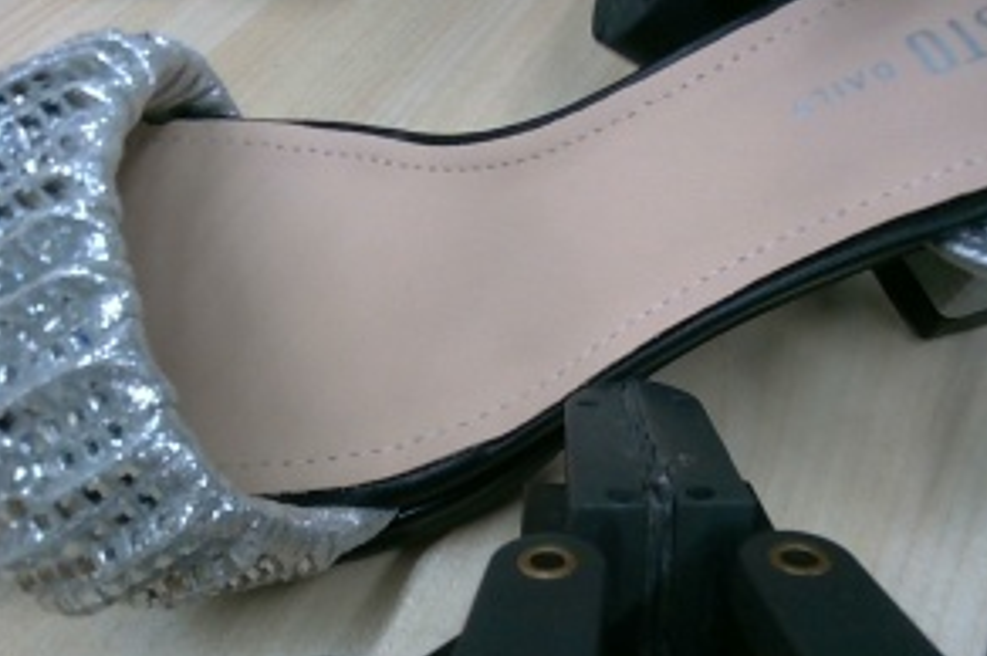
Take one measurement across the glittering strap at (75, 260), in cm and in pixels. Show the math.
Physical span ≈ 7.7 cm
Edges: (3, 73), (205, 593)
Apparent span = sqrt((205 - 3)^2 + (593 - 73)^2) = 558 px
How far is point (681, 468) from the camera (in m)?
0.081
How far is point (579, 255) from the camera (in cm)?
12.2
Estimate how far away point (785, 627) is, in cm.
6.1
